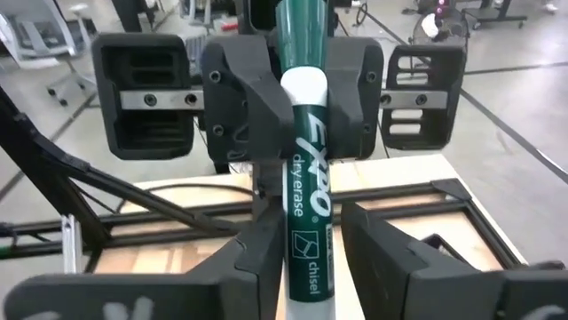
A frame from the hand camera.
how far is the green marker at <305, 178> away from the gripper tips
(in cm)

It measures 2.0 centimetres.

